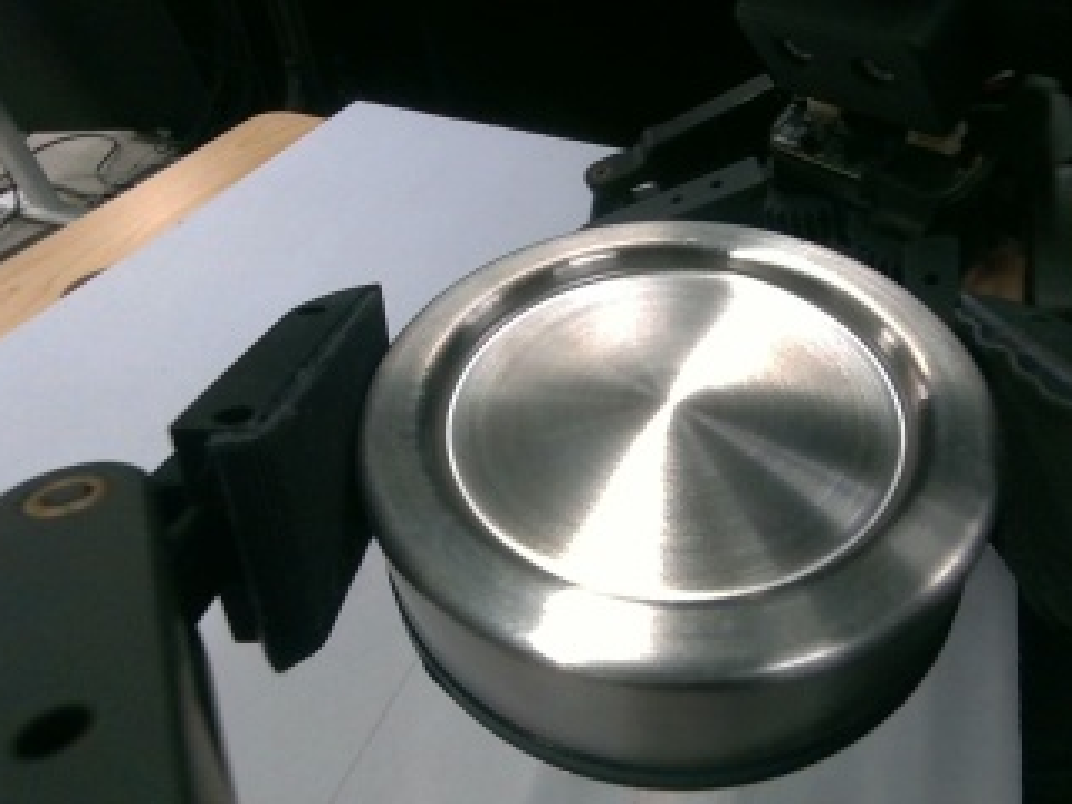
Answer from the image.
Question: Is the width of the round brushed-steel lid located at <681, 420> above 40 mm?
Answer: Yep.

